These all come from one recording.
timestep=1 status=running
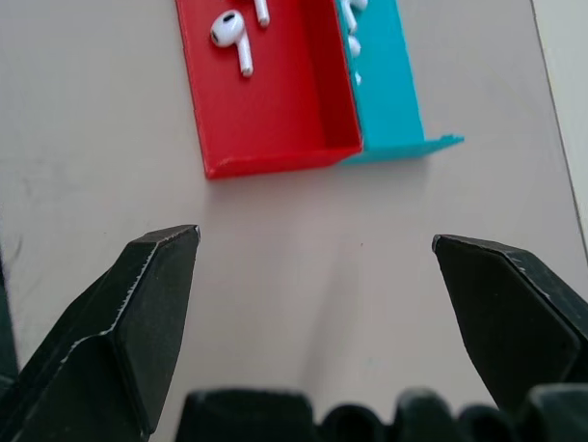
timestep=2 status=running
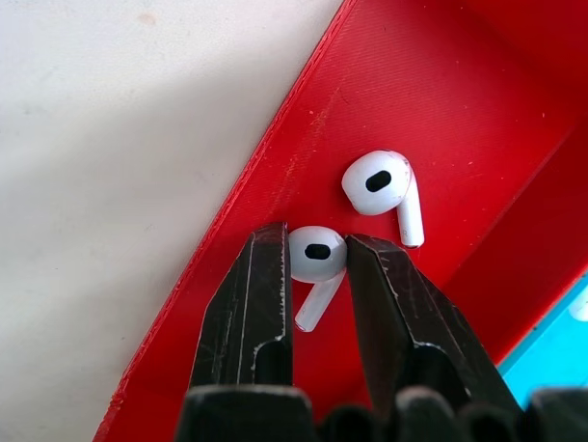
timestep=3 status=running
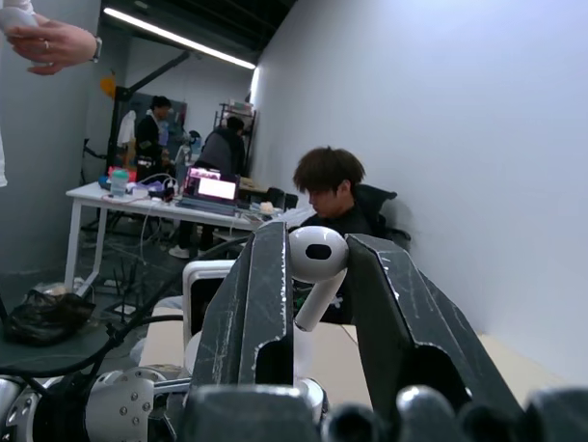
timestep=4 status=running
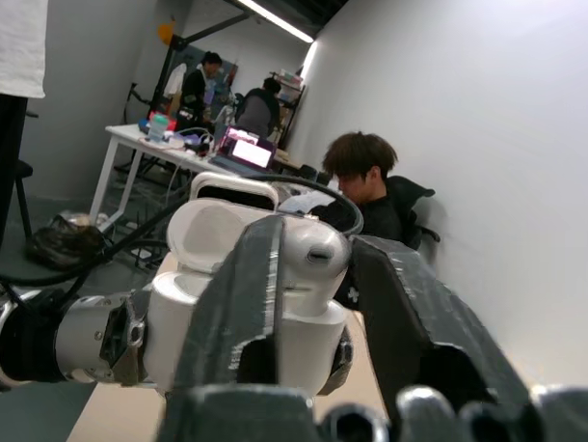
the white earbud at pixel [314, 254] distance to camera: 104 millimeters.
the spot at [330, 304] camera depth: 137 millimeters.
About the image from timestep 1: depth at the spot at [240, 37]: 189 millimeters.
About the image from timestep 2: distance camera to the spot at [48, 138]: 90 millimeters.
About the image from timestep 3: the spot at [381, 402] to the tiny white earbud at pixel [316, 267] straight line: 39 millimeters.
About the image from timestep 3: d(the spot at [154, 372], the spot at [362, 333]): 249 millimeters.
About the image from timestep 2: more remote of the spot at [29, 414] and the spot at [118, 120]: The spot at [29, 414].
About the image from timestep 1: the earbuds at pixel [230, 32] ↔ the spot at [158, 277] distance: 152 millimeters.
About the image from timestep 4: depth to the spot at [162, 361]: 169 millimeters.
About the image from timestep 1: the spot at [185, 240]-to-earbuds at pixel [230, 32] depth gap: 93 millimeters.
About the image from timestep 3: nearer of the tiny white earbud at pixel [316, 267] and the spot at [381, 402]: The spot at [381, 402].
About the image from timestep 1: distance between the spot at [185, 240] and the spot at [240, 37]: 139 millimeters.
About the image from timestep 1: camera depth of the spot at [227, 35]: 184 millimeters.
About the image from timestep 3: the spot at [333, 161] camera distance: 1202 millimeters.
